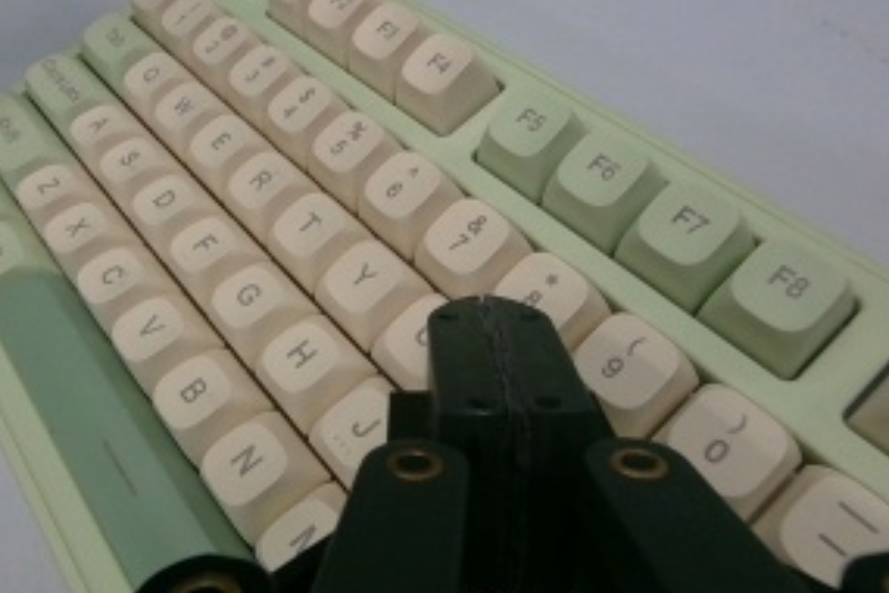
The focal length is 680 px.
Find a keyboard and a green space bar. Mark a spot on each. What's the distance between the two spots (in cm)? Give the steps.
Keyboard: pixel (285, 166), depth ≈ 15.0 cm
Green space bar: pixel (154, 510), depth ≈ 11.6 cm
Gap across the image ≈ 6.8 cm
Depth gap = 15.0 - 11.6 = 3.4 cm
Total distance = sqrt(gap across the image^2 + depth gap^2) = sqrt(6.8^2 + 3.4^2) = 7.6 cm
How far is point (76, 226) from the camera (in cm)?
15.4
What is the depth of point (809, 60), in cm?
18.5
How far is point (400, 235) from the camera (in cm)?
13.5
